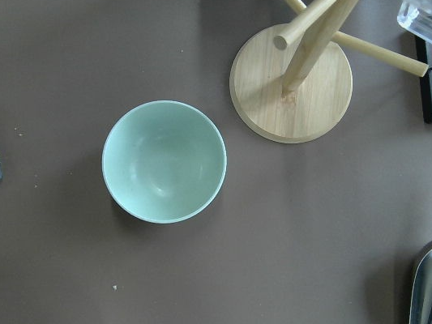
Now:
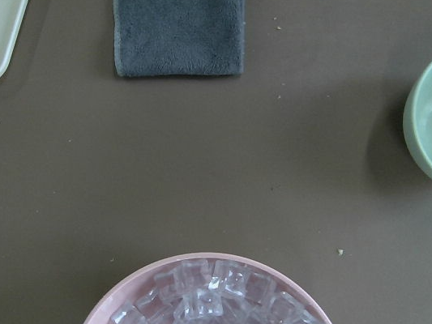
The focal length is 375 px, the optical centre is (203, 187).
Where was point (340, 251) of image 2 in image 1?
[114, 287]
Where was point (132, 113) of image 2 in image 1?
out of view
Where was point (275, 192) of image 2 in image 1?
[53, 258]
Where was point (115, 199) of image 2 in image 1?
out of view
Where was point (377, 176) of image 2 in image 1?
[124, 220]
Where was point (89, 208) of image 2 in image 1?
out of view
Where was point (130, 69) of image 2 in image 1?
out of view
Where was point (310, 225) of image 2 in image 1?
[87, 274]
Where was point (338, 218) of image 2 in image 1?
[105, 261]
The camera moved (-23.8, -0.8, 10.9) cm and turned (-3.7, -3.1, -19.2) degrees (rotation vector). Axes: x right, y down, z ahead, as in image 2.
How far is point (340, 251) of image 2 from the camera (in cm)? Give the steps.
Match in image 1: (114, 287)
Lens distortion: small
Without the rotation = (114, 287) rotated by (3.7, 3.1, 19.2) degrees = (113, 230)
Parallax in x = 113 − 340 = -227 px
Pixels from centre = 113 − 203 = -90 px
Depth = (focal length × move right − pixels from centre × move ahead) / parallax = (375 × (-23.8) − (-90) × 10.9) / (-227) = (-8925 − (-981)) / (-227) = -7944 / (-227) = 35.0 cm
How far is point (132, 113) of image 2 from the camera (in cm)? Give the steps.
Match in image 1: out of view, so can't triangulate
Estimated depth ≈ 36.6 cm
